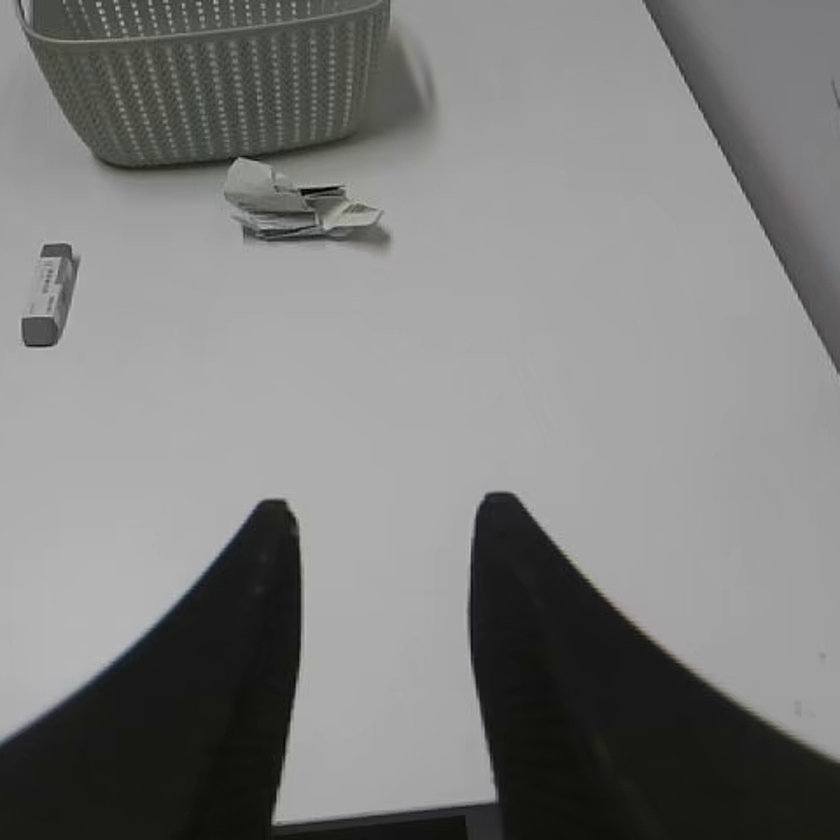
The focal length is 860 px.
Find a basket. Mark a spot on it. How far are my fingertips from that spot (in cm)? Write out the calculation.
Where the fingertips would meet: at (390, 568), depth ≈ 12.1 cm
Basket: at (212, 72), depth ≈ 47.2 cm
Forward = object depth - fingertip depth = 47.2 - 12.1 = 35.1 cm
Right of the fingertips ≈ -10.0 cm
Down from the fingertips ≈ -19.8 cm
Total distance = sqrt(forward^2 + right^2 + down^2) = sqrt(35.1^2 + (-10.0)^2 + (-19.8)^2) = 41.5 cm
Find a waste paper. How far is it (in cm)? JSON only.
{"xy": [294, 195], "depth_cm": 47.7}
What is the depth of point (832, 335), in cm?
48.5
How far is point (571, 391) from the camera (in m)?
0.430
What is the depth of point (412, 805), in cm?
31.6
